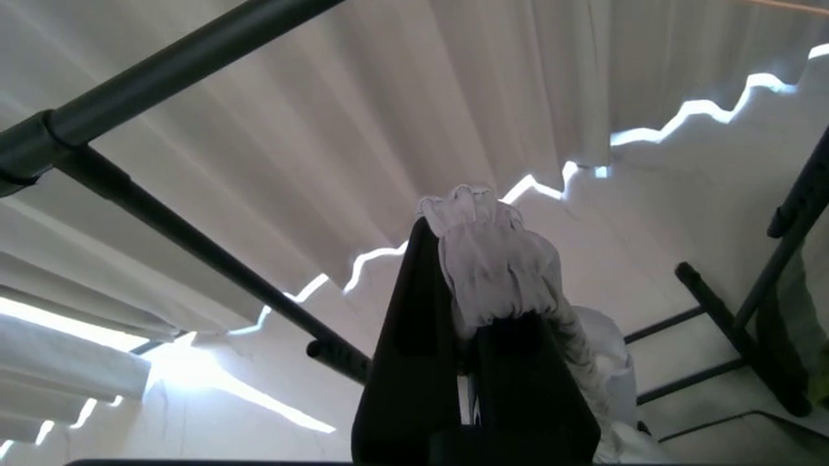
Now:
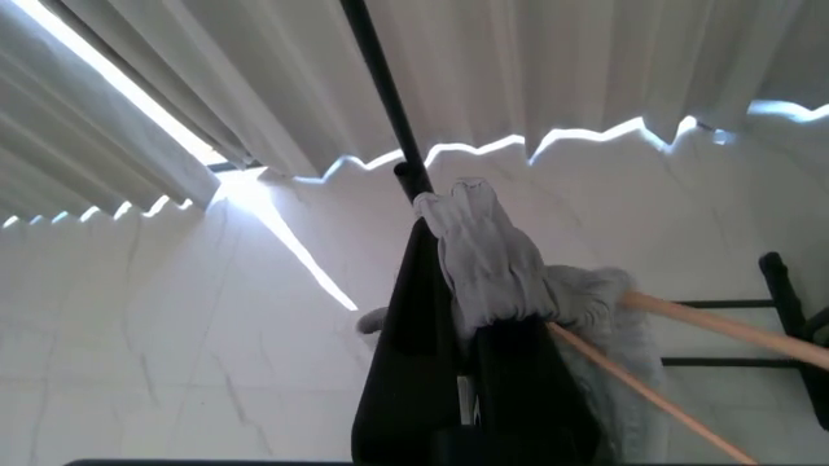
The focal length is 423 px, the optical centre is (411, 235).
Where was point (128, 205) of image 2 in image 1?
[50, 423]
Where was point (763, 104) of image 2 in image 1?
[621, 134]
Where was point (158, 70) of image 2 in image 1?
[48, 282]
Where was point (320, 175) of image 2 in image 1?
[254, 322]
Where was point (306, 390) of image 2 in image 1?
out of view
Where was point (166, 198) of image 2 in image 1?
[93, 401]
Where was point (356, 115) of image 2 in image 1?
[270, 256]
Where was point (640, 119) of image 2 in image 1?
[529, 177]
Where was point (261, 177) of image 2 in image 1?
[194, 342]
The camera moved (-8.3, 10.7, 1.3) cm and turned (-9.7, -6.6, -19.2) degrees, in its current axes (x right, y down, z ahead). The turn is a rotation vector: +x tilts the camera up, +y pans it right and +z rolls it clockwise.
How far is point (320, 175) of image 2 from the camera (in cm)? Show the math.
Same point in image 1: (254, 322)
Lens distortion: small
Corrected for the turn = (254, 322) rotated by (9.7, 6.6, 19.2) degrees = (301, 203)
Disparity in y = 203 − 175 = 28 px
Pixels from centre = 203 − 235 = -32 px
Depth = (focal length × move down − pixels from centre × move ahead) / disparity = (423 × 10.7 − (-32) × 1.3) / 28 = (4526.1 − (-41.6)) / 28 = 4567.7 / 28 = 163.1 cm
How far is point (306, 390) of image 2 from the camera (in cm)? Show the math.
Same point in image 1: out of view, so can't triangulate
Estimated depth ≈ 123.8 cm
